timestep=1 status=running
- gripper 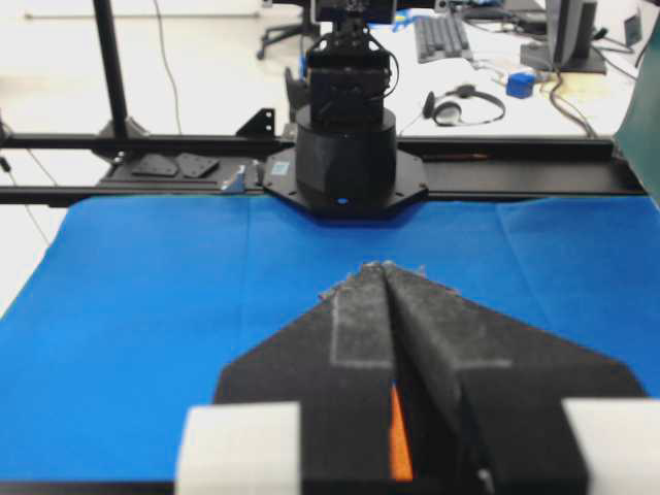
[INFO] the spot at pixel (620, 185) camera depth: 73.4 cm.
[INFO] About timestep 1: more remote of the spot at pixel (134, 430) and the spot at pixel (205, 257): The spot at pixel (205, 257).
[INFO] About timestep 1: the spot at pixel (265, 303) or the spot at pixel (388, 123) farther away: The spot at pixel (388, 123).
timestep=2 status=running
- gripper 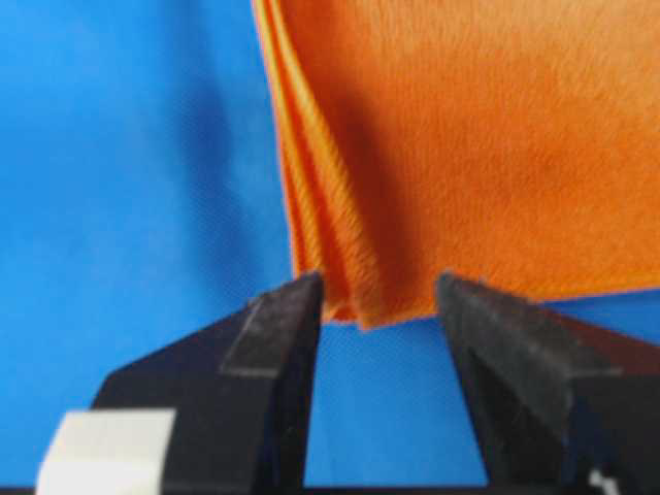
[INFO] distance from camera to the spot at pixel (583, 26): 19.7 cm.
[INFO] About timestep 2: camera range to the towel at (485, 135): 19.8 cm.
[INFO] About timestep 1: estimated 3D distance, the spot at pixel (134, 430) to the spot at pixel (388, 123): 36.4 cm.
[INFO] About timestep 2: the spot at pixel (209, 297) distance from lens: 21.1 cm.
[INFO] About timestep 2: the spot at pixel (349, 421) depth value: 20.7 cm.
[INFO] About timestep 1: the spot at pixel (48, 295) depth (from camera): 57.2 cm.
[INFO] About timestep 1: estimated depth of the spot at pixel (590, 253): 61.1 cm.
